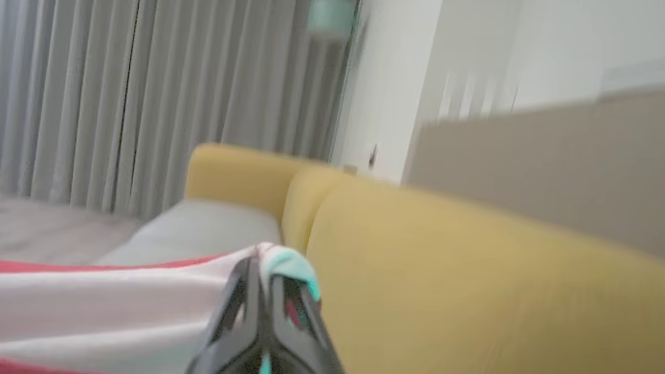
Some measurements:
Depth estimate for the yellow backrest at <510, 349>, please. Use meters. No need to be exact.
0.4 m
please estimate depth for the spot at <123, 15>
Use meters. No need to be exact.
3.4 m
What's the camera depth reading for the spot at <42, 150>? Use meters. No need to be exact.
3.4 m
What's the depth to the spot at <287, 233>? Use meters. No need to be exact.
2.0 m
Estimate depth: the spot at <576, 13>. Use meters. No need to be exact.
1.5 m
Order the spot at <101, 24> and the spot at <389, 362> by distance to the camera: which is closest?
The spot at <389, 362>
What's the distance from my viewpoint to the spot at <300, 40>? Use meters. No need to be exact.
3.6 m
